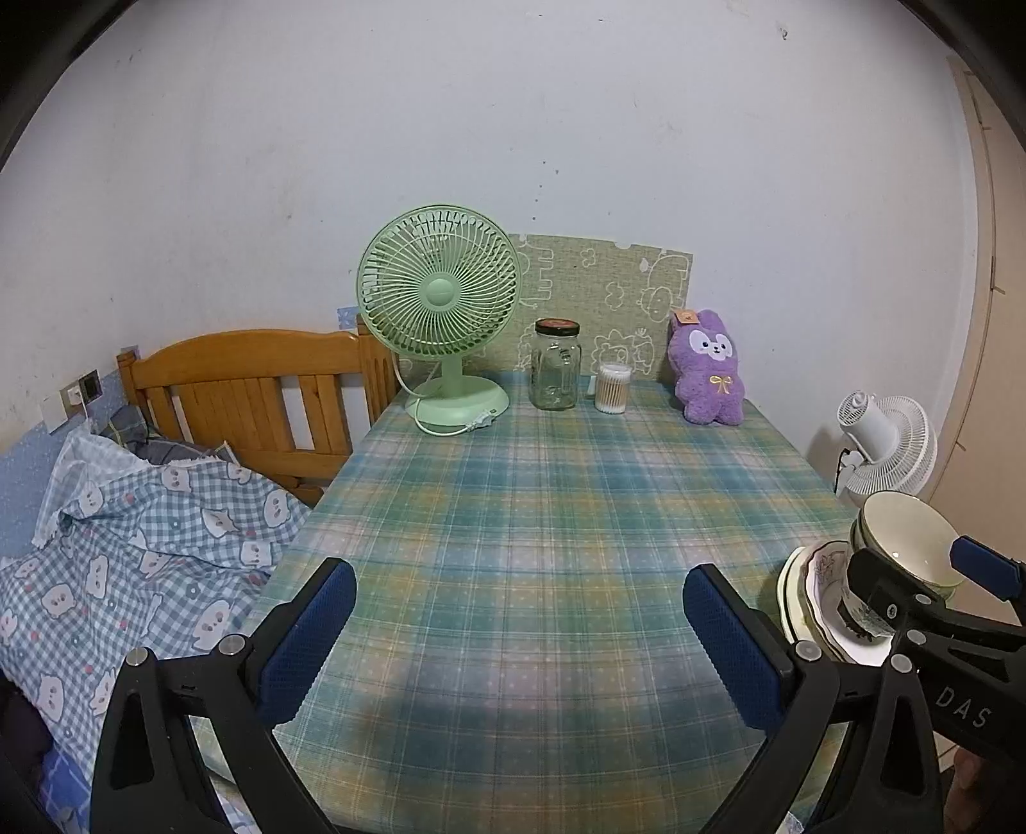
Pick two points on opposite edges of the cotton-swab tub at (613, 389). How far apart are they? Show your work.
True size ≈ 8.7 cm
Opposite edges: (608, 414), (614, 362)
Apparent size = √((614 - 608)² + (414 - 362)²) = 52 px
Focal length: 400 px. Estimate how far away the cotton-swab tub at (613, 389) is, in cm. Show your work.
Depth = focal length · true size / apparent size = 400 · 8.7 / 52 = 66.9 cm
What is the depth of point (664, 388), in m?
0.74
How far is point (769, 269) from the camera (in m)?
0.62
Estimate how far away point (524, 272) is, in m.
0.67
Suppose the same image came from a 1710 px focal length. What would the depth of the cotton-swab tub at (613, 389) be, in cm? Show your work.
Depth = focal length · true size / apparent size = 1710 · 8.7 / 52 = 286.1 cm
